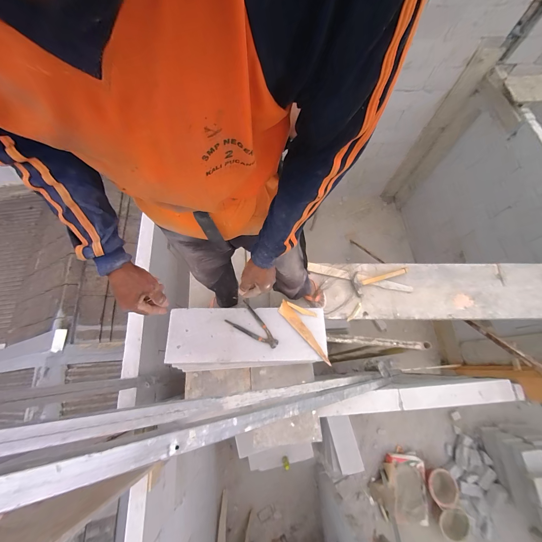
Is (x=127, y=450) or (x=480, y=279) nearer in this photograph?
(x=127, y=450)

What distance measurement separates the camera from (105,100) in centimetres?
18.6

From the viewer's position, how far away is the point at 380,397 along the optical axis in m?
1.313

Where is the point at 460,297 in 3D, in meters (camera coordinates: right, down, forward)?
(1.024, 0.144, 1.335)

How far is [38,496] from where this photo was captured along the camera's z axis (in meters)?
0.276

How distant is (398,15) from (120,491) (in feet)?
3.222

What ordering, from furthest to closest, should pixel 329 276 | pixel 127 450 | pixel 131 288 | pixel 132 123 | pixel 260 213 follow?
1. pixel 329 276
2. pixel 260 213
3. pixel 131 288
4. pixel 127 450
5. pixel 132 123

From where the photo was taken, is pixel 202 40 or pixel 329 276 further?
pixel 329 276

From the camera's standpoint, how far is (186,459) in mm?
1736

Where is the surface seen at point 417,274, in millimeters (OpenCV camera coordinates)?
(822, 22, 1391)

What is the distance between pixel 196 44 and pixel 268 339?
88.8 cm

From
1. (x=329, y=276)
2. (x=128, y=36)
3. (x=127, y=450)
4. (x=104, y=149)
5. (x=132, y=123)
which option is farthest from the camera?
(x=329, y=276)

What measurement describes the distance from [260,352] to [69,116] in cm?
86.2

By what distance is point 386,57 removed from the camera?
20.7 cm

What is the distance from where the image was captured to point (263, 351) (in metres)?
0.935

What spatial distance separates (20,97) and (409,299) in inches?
58.48

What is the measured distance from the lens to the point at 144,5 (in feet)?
0.441

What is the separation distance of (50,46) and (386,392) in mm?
1594

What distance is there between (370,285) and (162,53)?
53.85 inches

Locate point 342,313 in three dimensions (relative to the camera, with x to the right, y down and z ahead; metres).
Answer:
(0.366, 0.216, 1.258)

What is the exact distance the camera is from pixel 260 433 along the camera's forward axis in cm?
112.4

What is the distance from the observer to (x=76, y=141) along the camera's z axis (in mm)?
233

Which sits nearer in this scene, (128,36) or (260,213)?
(128,36)
